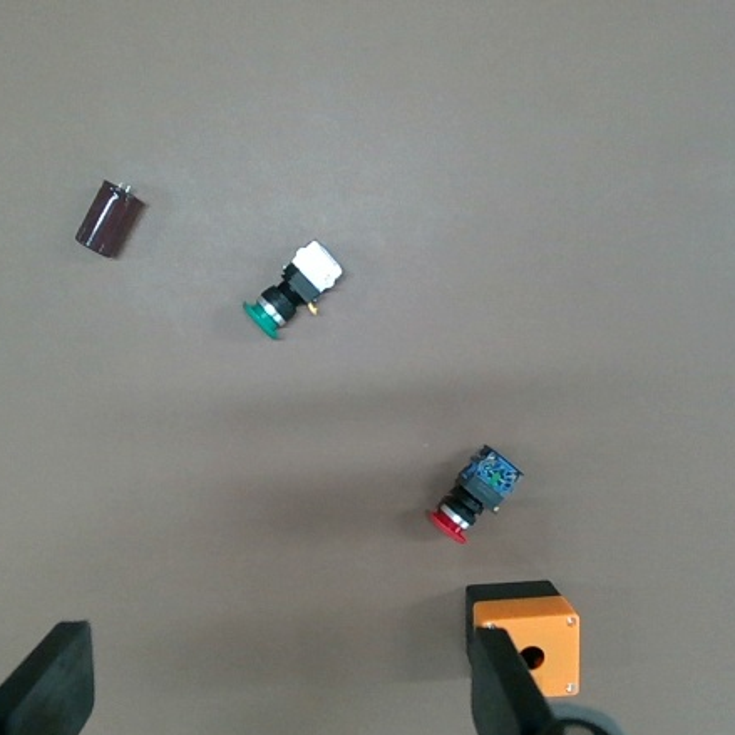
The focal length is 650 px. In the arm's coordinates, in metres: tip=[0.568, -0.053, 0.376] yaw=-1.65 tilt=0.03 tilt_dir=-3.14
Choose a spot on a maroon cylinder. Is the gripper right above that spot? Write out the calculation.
Maroon cylinder: at (109, 221)
Going straight down, the gripper lands at: (312, 412)
Error right in the image ≈ -0.150 m
Error up in the image ≈ 0.152 m
Image right, in the arm's axes = (cos(yaw), sin(yaw)) = (cos(-1.65), sin(-1.65)) = (-0.079, -0.997)
Image up, in the arm's axes = (-sin(yaw), cos(yaw)) = (0.997, -0.079)
Move = error right * image right + error up * image up = -0.150 * (-0.079, -0.997) + 0.152 * (0.997, -0.079) = (0.163, 0.138) m
Target = tip + move = (0.568, -0.053) + (0.163, 0.138) = (0.731, 0.085) m
Length of the move = sqrt(0.163^2 + 0.138^2) = 0.214 m
Lined up (within 0.02 m)? 0.214 >= 0.02, so no
